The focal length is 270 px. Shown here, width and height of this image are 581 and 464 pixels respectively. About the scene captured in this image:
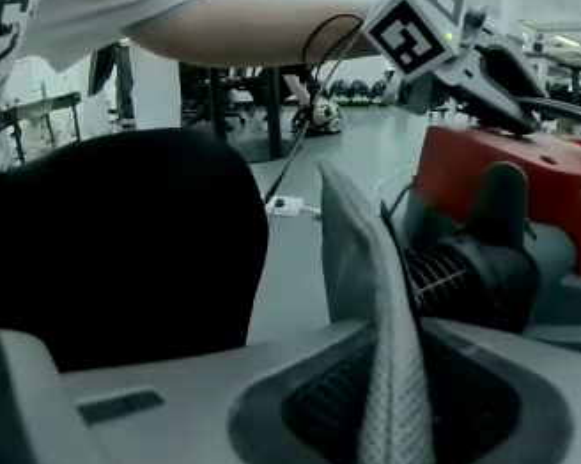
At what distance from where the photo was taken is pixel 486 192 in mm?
121

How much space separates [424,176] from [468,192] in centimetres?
6.2

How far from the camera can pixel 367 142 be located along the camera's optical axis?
1.82 meters

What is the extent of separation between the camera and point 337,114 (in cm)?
205.2

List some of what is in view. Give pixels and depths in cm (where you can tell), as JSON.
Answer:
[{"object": "grey dust bag", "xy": [374, 305]}, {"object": "red vacuum cleaner", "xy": [548, 186], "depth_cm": 11.2}]

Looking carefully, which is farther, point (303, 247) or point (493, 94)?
point (303, 247)

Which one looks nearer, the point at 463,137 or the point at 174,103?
the point at 463,137

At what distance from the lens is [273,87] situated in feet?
4.61

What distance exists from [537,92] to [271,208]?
0.90 m

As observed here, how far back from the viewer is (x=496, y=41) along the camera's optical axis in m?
0.17

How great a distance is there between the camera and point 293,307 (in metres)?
0.64

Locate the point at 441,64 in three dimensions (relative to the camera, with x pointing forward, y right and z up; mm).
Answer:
(175, 120, 146)

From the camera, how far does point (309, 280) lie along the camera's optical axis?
27.75 inches

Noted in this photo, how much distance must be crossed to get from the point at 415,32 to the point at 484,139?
10.5 cm

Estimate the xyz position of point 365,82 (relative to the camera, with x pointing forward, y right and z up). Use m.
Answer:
(3.840, 1.079, 2.444)

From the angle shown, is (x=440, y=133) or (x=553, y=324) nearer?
(x=553, y=324)

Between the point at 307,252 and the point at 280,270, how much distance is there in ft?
0.33

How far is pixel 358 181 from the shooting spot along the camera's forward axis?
1.19 meters
